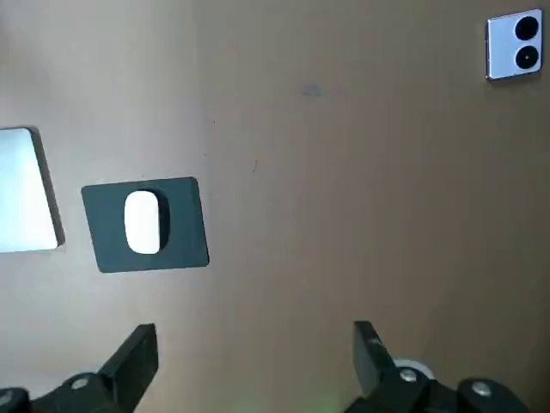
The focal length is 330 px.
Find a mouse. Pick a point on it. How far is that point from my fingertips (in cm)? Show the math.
Where the fingertips would meet: at (257, 324), depth ≈ 15.6 cm
Mouse: at (142, 217), depth ≈ 56.4 cm
Forward = object depth − fingertip depth = 56.4 − 15.6 = 40.8 cm
Right of the fingertips ≈ -21.9 cm
Down from the fingertips ≈ -3.9 cm
Straight-line distance = √(forward² + right² + down²) = √(40.8² + (-21.9)² + (-3.9)²) = 46.5 cm
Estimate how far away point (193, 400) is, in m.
0.67
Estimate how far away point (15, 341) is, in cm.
65.4
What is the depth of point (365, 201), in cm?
56.4
